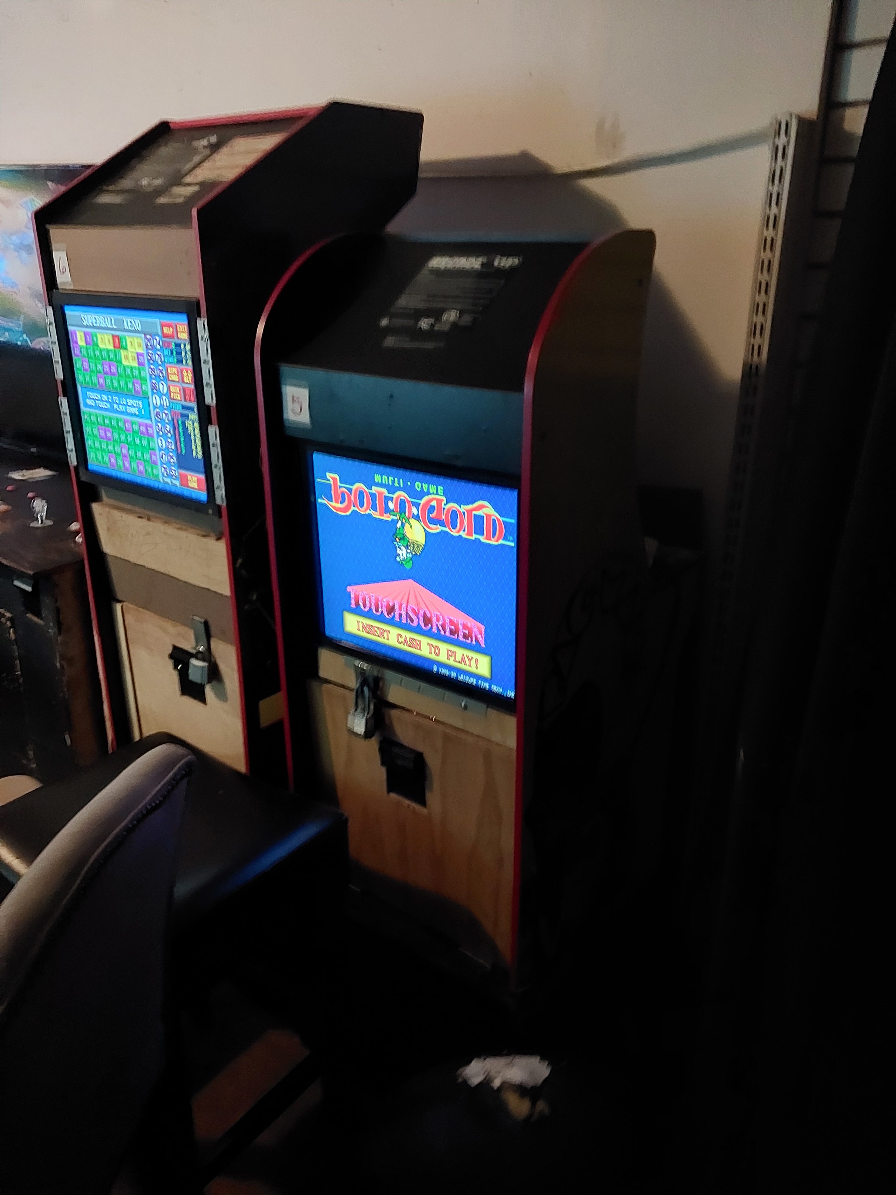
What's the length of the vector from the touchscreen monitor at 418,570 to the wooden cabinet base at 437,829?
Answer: 0.45 m
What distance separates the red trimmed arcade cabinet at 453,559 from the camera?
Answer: 1.75 m
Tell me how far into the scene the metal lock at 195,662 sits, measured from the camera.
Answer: 2.13 m
